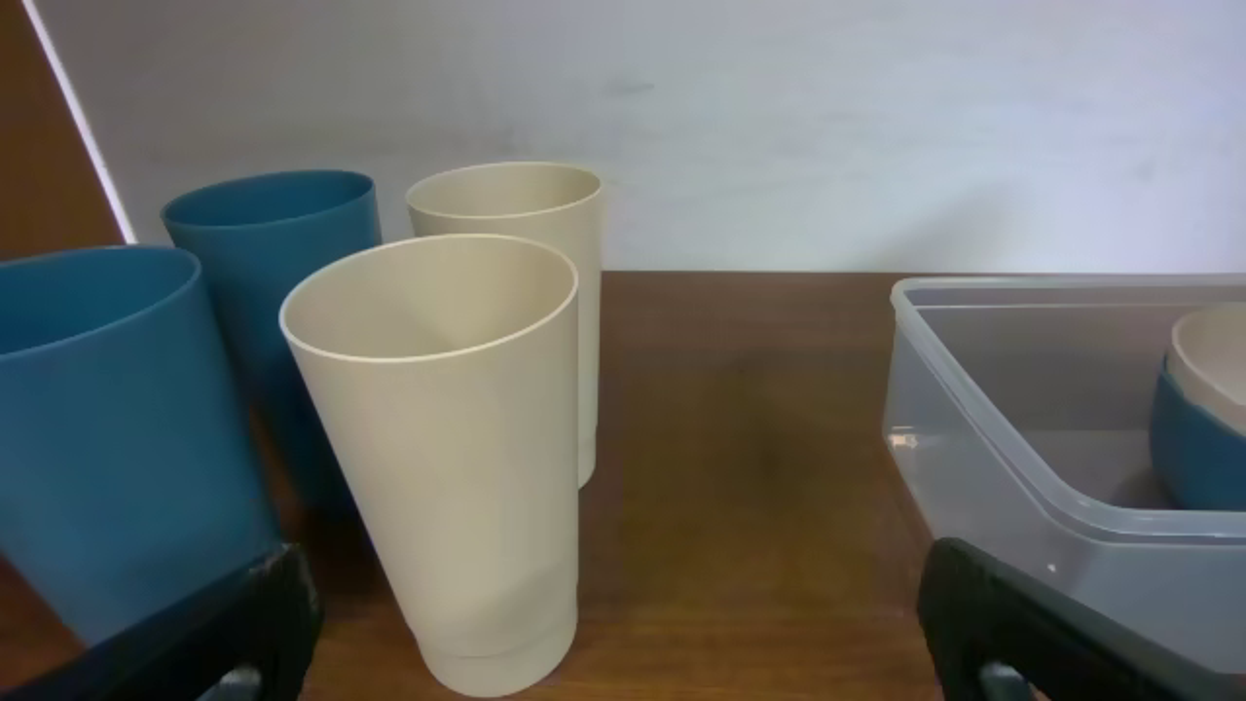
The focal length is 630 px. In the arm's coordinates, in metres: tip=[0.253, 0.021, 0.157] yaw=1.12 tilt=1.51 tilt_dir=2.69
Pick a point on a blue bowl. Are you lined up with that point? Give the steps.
Blue bowl: at (1196, 444)
Going straight down, the gripper lands: below the image
Offset right in the image: about 0.269 m
Offset up in the image: about 0.170 m
Image right, in the arm's axes = (cos(yaw), sin(yaw)) = (cos(1.12), sin(1.12)) = (0.436, 0.900)
Image up, in the arm's axes = (-sin(yaw), cos(yaw)) = (-0.900, 0.436)
Move = offset right * image right + offset up * image up = 0.269 * (0.436, 0.900) + 0.170 * (-0.900, 0.436) = (-0.036, 0.316) m
New position = tip + move = (0.253, 0.021) + (-0.036, 0.316) = (0.217, 0.337) m
Length of the move = sqrt((-0.036)^2 + 0.316^2) = 0.318 m
Lined up (within 0.02 m)? 0.318 >= 0.02, so no
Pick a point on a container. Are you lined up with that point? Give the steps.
Container: at (1026, 353)
Going straight down, the gripper lands: below the image
Offset right in the image: about 0.237 m
Offset up in the image: about 0.257 m
Image right, in the arm's axes = (cos(yaw), sin(yaw)) = (cos(1.12), sin(1.12)) = (0.436, 0.900)
Image up, in the arm's axes = (-sin(yaw), cos(yaw)) = (-0.900, 0.436)
Move = offset right * image right + offset up * image up = 0.237 * (0.436, 0.900) + 0.257 * (-0.900, 0.436) = (-0.128, 0.325) m
New position = tip + move = (0.253, 0.021) + (-0.128, 0.325) = (0.125, 0.346) m
Length of the move = sqrt((-0.128)^2 + 0.325^2) = 0.349 m
Lined up (within 0.02 m)? 0.349 >= 0.02, so no
